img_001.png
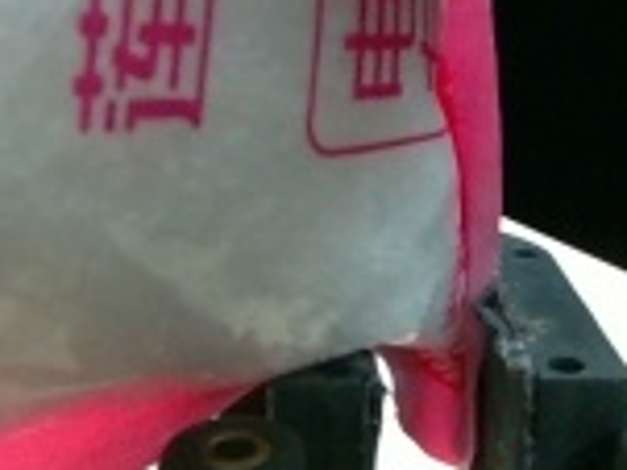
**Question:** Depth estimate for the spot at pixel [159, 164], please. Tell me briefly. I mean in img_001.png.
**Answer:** Estimated at 0.064 m.

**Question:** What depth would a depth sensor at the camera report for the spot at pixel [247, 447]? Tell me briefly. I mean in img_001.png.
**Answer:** I'd say 0.074 m.

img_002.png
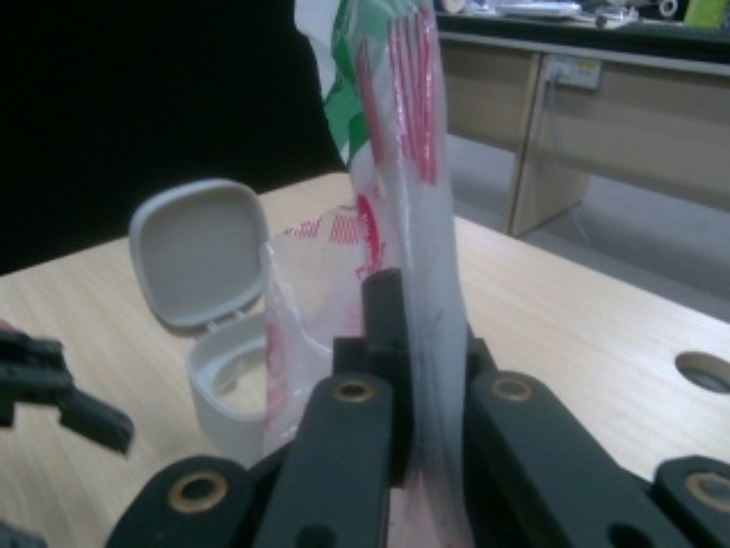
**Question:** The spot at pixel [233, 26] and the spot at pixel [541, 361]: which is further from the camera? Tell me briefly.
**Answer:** The spot at pixel [233, 26], I'd say.

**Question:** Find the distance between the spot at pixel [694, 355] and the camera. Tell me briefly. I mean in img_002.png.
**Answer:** The depth is 0.422 m.

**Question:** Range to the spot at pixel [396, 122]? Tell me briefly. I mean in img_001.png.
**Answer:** Estimated at 0.074 m.

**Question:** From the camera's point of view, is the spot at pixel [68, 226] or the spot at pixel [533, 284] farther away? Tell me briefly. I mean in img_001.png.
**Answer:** That's the spot at pixel [533, 284].

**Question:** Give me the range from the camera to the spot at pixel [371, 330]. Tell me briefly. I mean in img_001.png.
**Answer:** Around 0.081 m.

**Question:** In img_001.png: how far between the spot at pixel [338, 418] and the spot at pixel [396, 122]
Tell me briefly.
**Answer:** Just about 0.026 m.

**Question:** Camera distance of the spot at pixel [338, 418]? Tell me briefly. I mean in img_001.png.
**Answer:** 0.078 m, roughly.

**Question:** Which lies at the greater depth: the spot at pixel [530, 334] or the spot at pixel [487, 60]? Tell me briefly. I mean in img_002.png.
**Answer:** The spot at pixel [487, 60] lies farther out.

